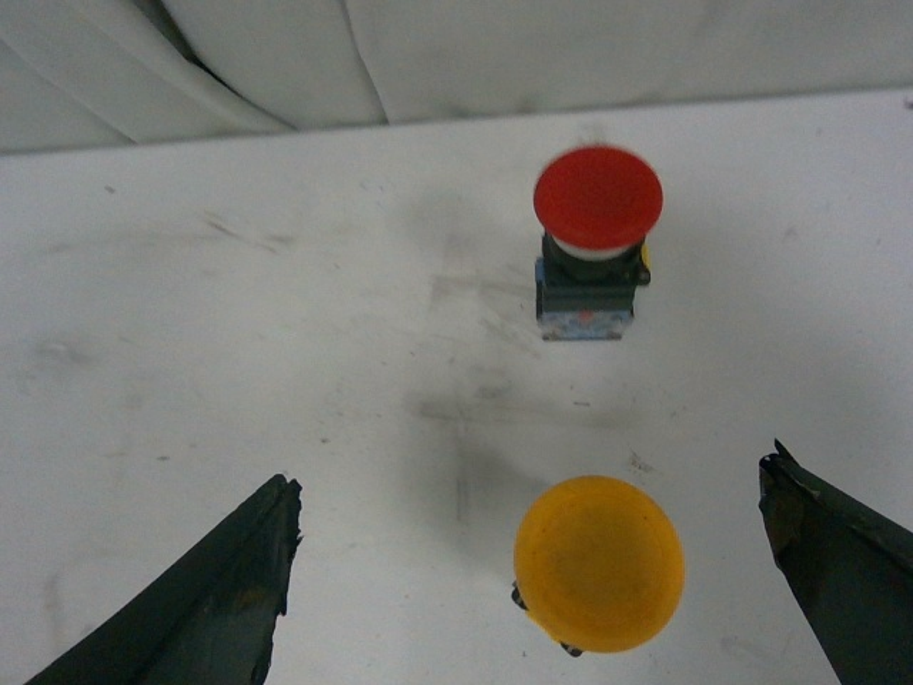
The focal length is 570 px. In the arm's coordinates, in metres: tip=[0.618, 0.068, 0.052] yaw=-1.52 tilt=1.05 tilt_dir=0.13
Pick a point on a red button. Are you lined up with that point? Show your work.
Red button: pixel (595, 236)
Going straight down, the gripper lands at: (511, 527)
Gap right in the picture ≈ 0.027 m
Gap up in the picture ≈ 0.080 m
Picture right, in the arm's axes = (cos(yaw), sin(yaw)) = (cos(-1.52), sin(-1.52)) = (0.051, -0.999)
Picture up, in the arm's axes = (-sin(yaw), cos(yaw)) = (0.999, 0.051)
Move = gap right × picture right + gap up × picture up = 0.027 × (0.051, -0.999) + 0.080 × (0.999, 0.051) = (0.081, -0.023) m
New position = tip + move = (0.618, 0.068) + (0.081, -0.023) = (0.699, 0.045) m
Length of the move = √(0.081² + (-0.023)²) = 0.084 m
Lined up (within 0.02 m)? 0.084 ≥ 0.02, so no
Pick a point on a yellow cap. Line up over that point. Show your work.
Yellow cap: pixel (599, 564)
Going straight down, the gripper lands at: (511, 527)
Gap right in the picture ≈ 0.020 m
Gap up in the picture ≈ -0.009 m
Picture right, in the arm's axes = (cos(yaw), sin(yaw)) = (cos(-1.52), sin(-1.52)) = (0.051, -0.999)
Picture up, in the arm's axes = (-sin(yaw), cos(yaw)) = (0.999, 0.051)
Move = gap right × picture right + gap up × picture up = 0.020 × (0.051, -0.999) + (-0.009) × (0.999, 0.051) = (-0.008, -0.020) m
New position = tip + move = (0.618, 0.068) + (-0.008, -0.020) = (0.610, 0.048) m
Length of the move = √((-0.008)² + (-0.020)²) = 0.022 m
Already lined up (within 0.02 m)? 0.022 ≥ 0.02, so no
